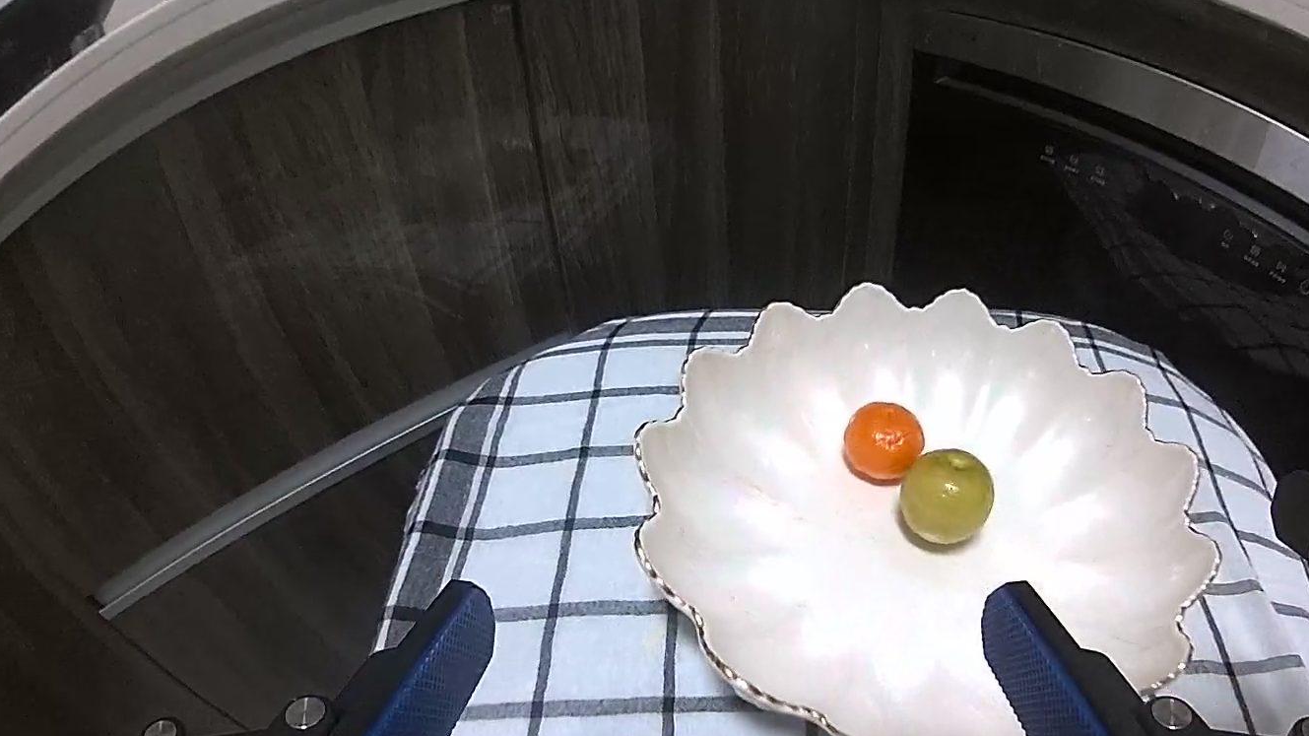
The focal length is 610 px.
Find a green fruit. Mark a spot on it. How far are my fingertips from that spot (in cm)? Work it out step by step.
Where the fingertips would meet: pixel (735, 572), depth ~ 13.1 cm
Green fruit: pixel (949, 494), depth ~ 27.6 cm
Forward = object depth - fingertip depth = 27.6 - 13.1 = 14.5 cm
Right of the fingertips ~ 10.2 cm
Down from the fingertips ~ 0.3 cm
Distance = sqrt(forward**2 + right**2 + down**2) = sqrt(14.5**2 + 10.2**2 + 0.3**2) = 17.7 cm
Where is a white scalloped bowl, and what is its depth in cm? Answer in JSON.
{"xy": [834, 623], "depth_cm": 27.1}
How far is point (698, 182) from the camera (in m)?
0.54
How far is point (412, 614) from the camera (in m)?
0.27
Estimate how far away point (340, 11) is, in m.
0.27
